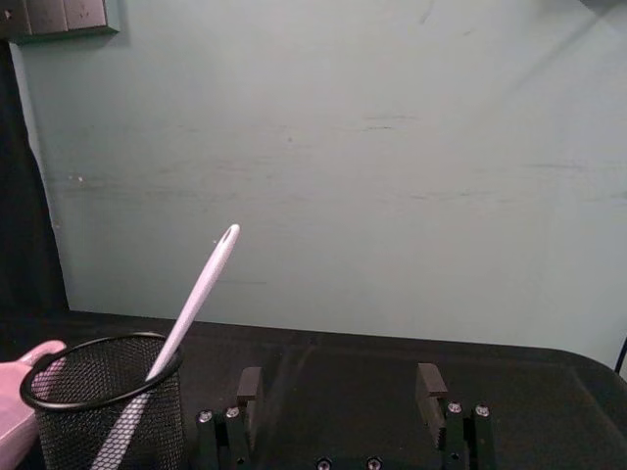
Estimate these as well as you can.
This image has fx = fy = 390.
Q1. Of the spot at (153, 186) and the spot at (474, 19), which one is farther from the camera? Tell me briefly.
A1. The spot at (153, 186), I'd say.

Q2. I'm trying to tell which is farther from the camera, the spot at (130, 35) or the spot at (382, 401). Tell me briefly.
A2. That's the spot at (130, 35).

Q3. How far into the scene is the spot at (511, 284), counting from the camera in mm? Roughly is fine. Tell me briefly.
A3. Close to 730 millimetres.

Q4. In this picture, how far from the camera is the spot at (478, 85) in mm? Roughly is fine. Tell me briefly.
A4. The spot at (478, 85) sits about 666 millimetres away.

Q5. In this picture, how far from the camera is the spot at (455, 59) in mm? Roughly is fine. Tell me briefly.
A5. The depth is 664 millimetres.

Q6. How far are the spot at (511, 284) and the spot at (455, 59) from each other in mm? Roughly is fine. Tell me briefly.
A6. The distance is about 426 millimetres.

